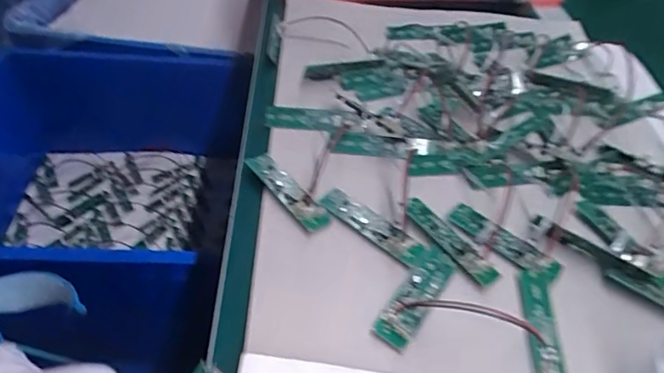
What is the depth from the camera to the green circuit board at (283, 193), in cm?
36.1
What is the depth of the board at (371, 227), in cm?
34.5
